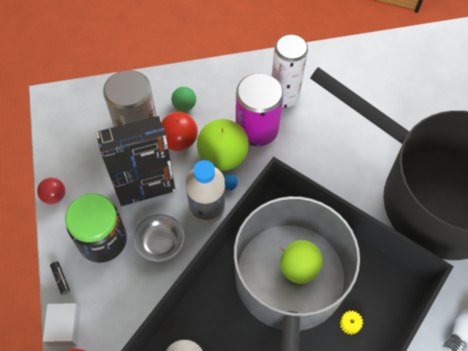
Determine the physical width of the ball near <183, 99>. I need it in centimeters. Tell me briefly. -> 4.1 centimeters wide.
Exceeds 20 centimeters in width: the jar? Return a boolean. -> false
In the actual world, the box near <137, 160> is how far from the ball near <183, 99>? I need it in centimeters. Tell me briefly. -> Around 19.6 centimeters.
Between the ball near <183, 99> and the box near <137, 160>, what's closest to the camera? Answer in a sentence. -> The box is nearer.
